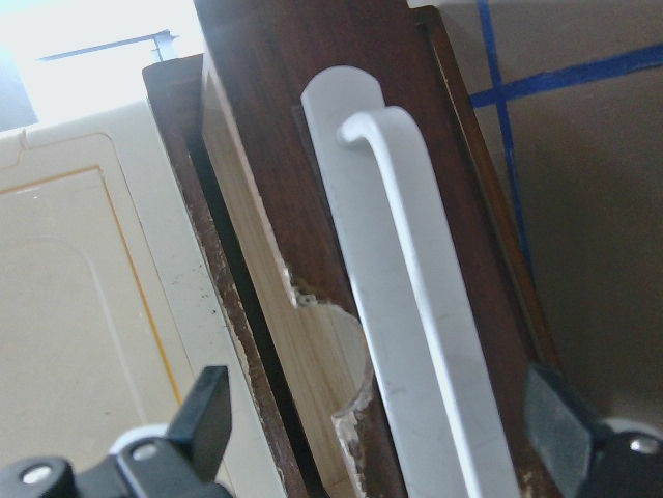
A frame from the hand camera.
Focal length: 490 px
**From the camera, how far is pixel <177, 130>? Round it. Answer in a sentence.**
The distance between the lens and pixel <177, 130> is 11 inches.

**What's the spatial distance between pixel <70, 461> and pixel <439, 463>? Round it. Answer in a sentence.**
In the real scene, pixel <70, 461> and pixel <439, 463> are separated by 9 inches, point to point.

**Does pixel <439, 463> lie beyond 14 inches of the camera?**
nope

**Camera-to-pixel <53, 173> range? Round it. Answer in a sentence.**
The photo places pixel <53, 173> at a depth of 11 inches.

